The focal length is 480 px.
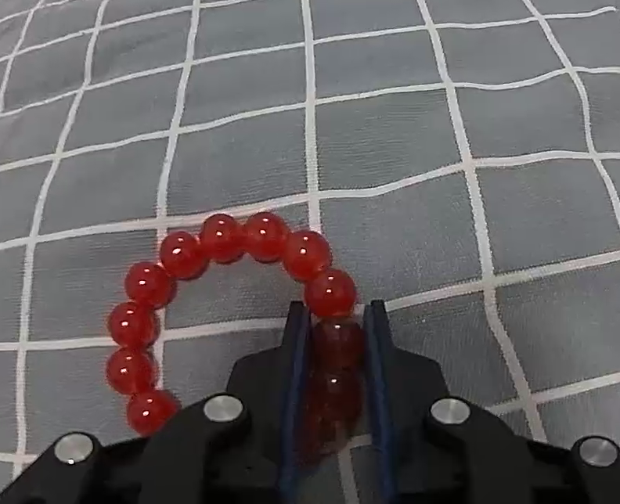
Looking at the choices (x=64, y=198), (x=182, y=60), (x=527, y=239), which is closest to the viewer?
(x=527, y=239)

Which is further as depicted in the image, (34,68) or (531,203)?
(34,68)

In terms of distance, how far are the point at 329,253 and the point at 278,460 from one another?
73 millimetres

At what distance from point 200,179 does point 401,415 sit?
10.4cm

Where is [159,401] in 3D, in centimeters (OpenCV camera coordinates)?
(-4.0, 4.0, 12.0)

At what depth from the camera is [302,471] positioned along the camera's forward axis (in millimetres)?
112

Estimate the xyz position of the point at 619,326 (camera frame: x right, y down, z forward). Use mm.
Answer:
(89, 24, 119)

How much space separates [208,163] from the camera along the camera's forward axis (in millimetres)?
155

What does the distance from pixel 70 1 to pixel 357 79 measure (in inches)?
6.64

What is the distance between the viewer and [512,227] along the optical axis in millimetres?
133

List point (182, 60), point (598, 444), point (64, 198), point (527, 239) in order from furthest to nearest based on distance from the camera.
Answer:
point (182, 60)
point (64, 198)
point (527, 239)
point (598, 444)

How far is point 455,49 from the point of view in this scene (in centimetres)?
16.7

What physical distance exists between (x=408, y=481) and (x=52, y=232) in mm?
139

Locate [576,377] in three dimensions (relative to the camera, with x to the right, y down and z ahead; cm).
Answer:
(7.1, 3.6, 11.4)

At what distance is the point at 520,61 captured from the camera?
0.525 ft

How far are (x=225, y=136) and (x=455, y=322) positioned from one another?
3.79 inches

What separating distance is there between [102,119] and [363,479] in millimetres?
155

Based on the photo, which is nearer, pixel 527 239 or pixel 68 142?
pixel 527 239

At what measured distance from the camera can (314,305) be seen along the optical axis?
0.420 feet

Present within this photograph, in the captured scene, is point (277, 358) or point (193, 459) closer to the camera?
point (193, 459)

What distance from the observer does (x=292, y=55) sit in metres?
0.17

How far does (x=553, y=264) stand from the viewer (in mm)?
128

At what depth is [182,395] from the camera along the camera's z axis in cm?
12.5
